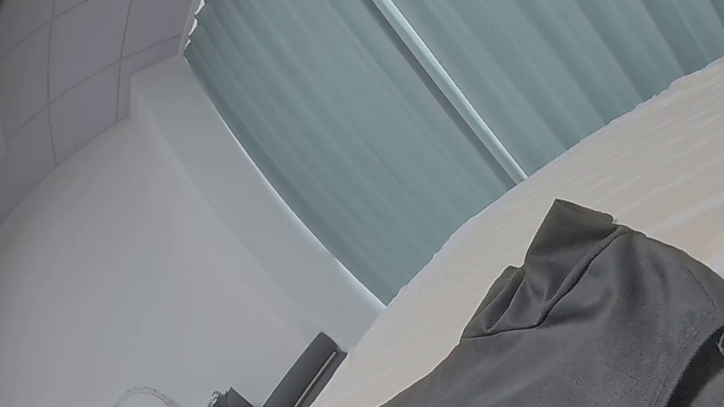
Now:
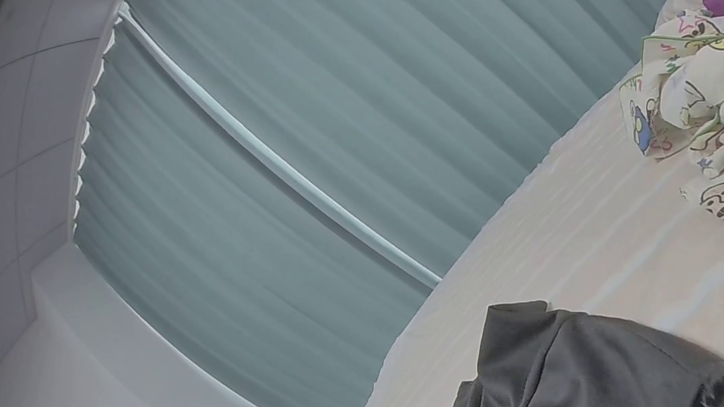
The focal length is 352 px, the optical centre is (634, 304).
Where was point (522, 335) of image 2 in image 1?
[577, 237]
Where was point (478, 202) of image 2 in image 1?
[585, 116]
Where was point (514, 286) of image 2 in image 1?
[591, 197]
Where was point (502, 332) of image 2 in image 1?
[560, 228]
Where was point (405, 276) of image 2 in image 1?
[496, 165]
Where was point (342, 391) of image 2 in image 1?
[405, 252]
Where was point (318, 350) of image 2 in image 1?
[394, 208]
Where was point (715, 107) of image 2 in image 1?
out of view
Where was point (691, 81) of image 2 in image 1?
out of view
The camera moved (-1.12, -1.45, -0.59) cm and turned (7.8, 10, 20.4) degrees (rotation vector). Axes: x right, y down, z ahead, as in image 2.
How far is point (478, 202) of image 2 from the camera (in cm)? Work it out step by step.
Match in image 1: (585, 116)
Lens distortion: too large to triangulate
Estimated depth ≈ 137.0 cm
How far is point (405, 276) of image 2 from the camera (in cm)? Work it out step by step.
Match in image 1: (496, 165)
Lens distortion: too large to triangulate
Estimated depth ≈ 143.6 cm
